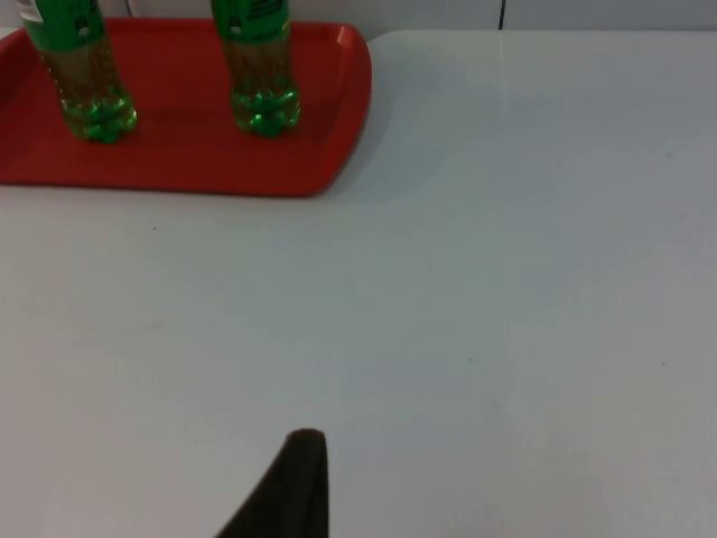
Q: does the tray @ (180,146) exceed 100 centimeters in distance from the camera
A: Nope.
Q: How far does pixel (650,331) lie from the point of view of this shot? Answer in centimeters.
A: Approx. 47.9 centimeters.
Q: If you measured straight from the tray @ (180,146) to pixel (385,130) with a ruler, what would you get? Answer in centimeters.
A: Approx. 18.6 centimeters.
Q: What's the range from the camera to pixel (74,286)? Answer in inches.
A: Approx. 20.5 inches.
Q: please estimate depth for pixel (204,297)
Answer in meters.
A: Approx. 0.509 meters.
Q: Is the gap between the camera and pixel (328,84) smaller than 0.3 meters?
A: Nope.
